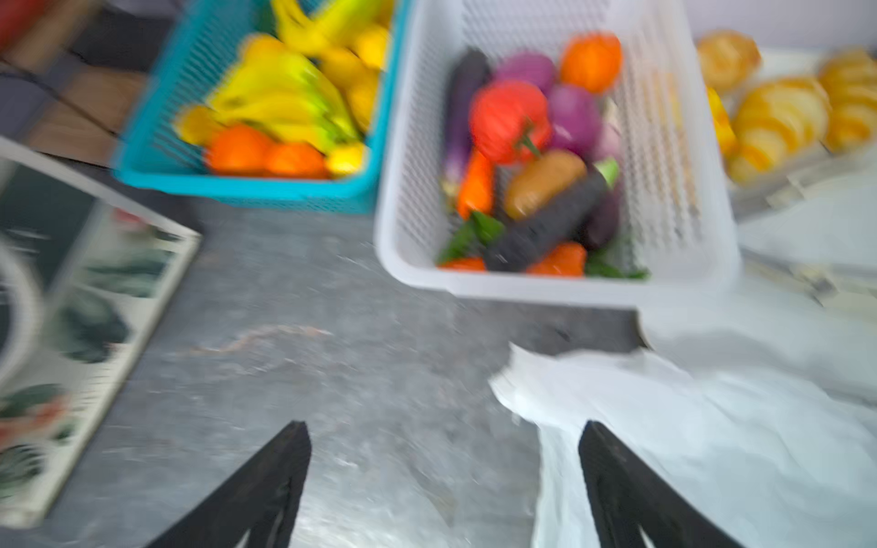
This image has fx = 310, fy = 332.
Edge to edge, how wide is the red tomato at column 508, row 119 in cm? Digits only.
7
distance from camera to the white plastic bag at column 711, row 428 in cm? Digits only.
23
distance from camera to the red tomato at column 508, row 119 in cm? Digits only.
28
